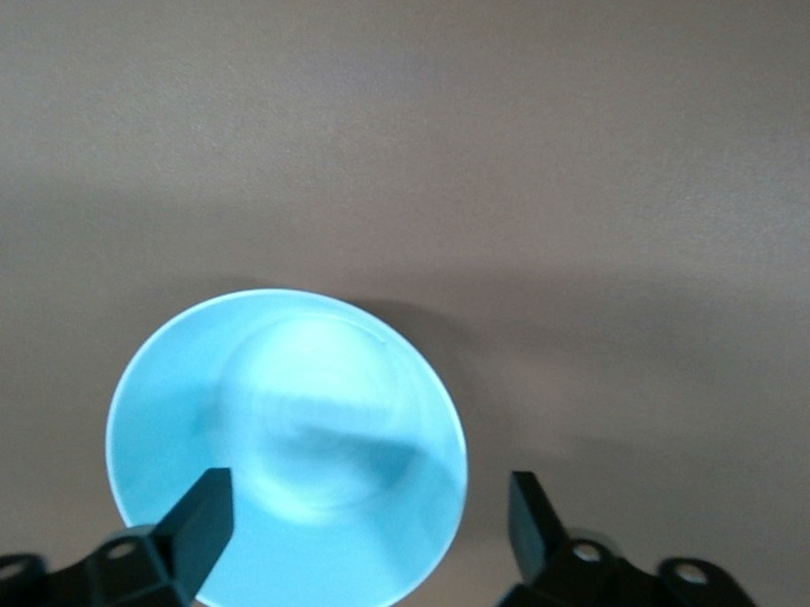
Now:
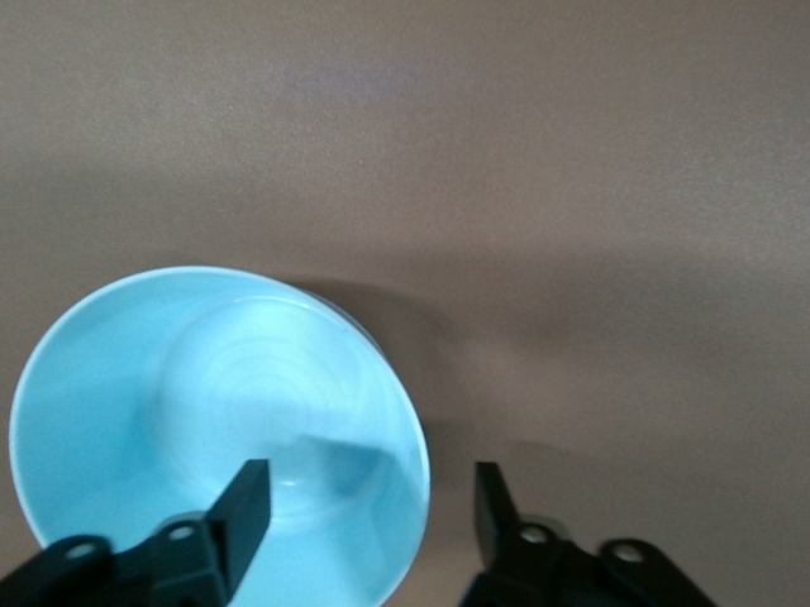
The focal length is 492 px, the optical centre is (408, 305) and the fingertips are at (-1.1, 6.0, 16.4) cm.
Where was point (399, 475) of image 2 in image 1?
[434, 471]
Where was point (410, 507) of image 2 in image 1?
[446, 500]
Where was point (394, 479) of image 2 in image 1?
[429, 475]
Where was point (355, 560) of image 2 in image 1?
[394, 548]
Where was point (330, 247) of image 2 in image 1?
[373, 270]
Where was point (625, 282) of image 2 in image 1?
[629, 301]
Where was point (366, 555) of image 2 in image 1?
[404, 544]
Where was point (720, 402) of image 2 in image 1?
[713, 405]
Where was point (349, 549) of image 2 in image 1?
[389, 538]
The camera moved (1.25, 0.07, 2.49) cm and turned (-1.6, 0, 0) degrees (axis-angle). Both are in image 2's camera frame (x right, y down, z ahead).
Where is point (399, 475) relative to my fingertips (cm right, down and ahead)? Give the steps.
Same point in image 1: (434, 471)
Lens distortion: small
With the camera's turn undone = (434, 471) rotated by (1.6, 0, 0) degrees = (434, 456)
Parallax in x = 434 - 399 = 35 px
Pixels from centre = 434 - 408 = 26 px
Depth = (focal length * move right - pixels from centre * move ahead) / parallax = (492 * 1.25 - 26 * 2.49) / 35 = (615 - 64.74) / 35 = 550.26 / 35 = 15.7 cm
Right of the camera = (x - centre x) * depth / focal length = (399 - 408) * 15.7 / 492 = -0.3 cm
Down from the camera = (y - centre y) * depth / focal length = (475 - 305) * 15.7 / 492 = 5.4 cm
From the fingertips = (right, down, depth) - fingertips = (-0.3, 5.4, 15.7) - (-1.1, 6.0, 16.4) = (0.8, -0.6, -0.7) cm
Between the fingers? yes
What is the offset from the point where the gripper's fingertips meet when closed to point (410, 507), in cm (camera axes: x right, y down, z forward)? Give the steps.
Same point in image 1: (446, 500)
Lens distortion: small
With the camera's turn undone = (446, 500) rotated by (1.6, 0, 0) degrees = (446, 484)
Parallax in x = 446 - 410 = 36 px
Pixels from centre = 446 - 408 = 38 px
Depth = (focal length * move right - pixels from centre * move ahead) / parallax = (492 * 1.25 - 38 * 2.49) / 36 = (615 - 94.62) / 36 = 520.38 / 36 = 14.5 cm
Right of the camera = (x - centre x) * depth / focal length = (410 - 408) * 14.5 / 492 = 0.1 cm
Down from the camera = (y - centre y) * depth / focal length = (507 - 305) * 14.5 / 492 = 6.0 cm
From the fingertips = (right, down, depth) - fingertips = (0.1, 6.0, 14.5) - (-1.1, 6.0, 16.4) = (1.2, 0.0, -1.9) cm
Between the fingers? yes
